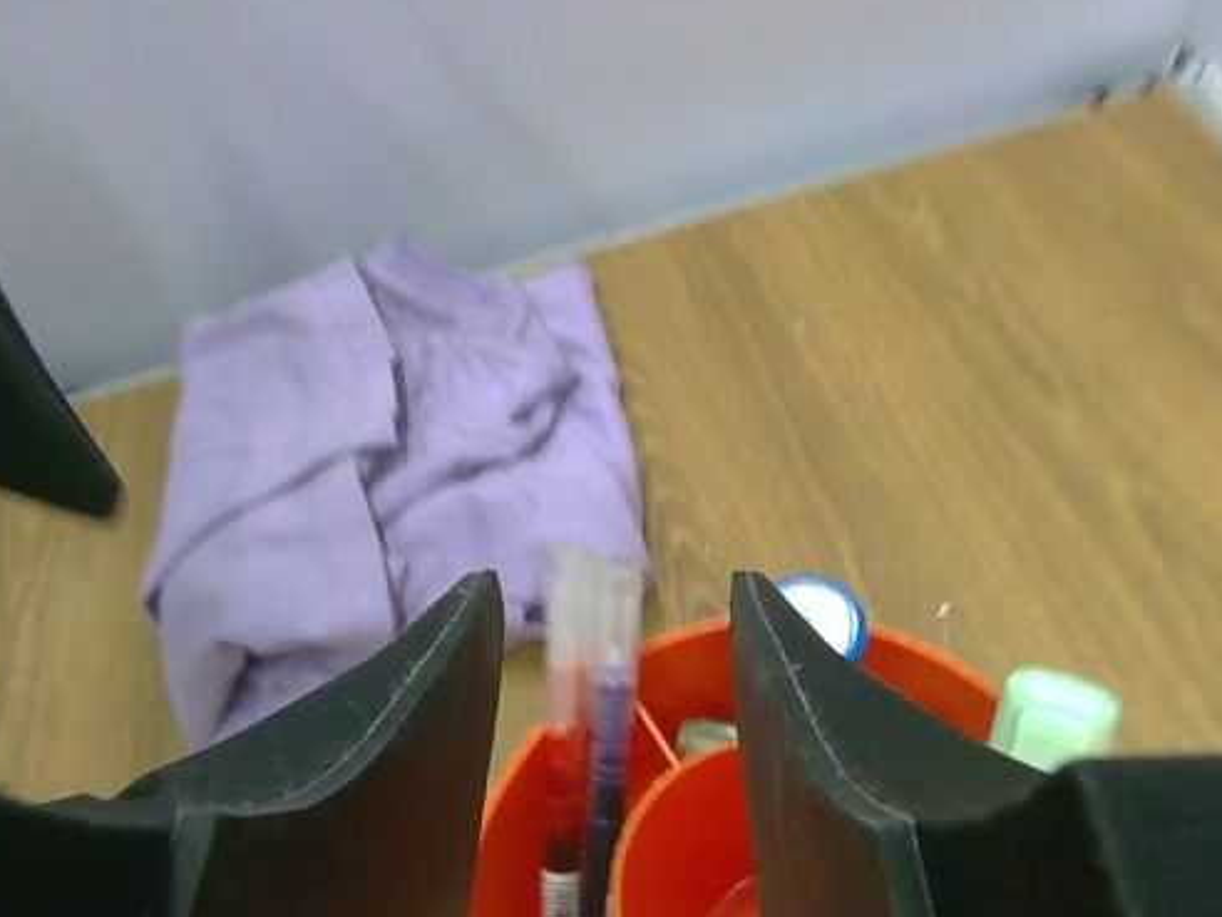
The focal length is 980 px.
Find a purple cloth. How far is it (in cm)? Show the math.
Position in the image: (401, 423)
Edges: (158, 540), (616, 391)
Apparent size = sqrt((616 - 158)^2 + (540 - 391)^2) = 482 px
Actual size: about 19.6 cm
Depth = focal length * actual size / apparent size = 980 * 19.6 / 482 = 39.9 cm
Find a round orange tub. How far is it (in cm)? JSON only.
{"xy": [686, 674], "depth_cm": 26.6}
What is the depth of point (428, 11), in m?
0.45
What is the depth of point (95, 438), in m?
0.49
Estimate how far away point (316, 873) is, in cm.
7.0
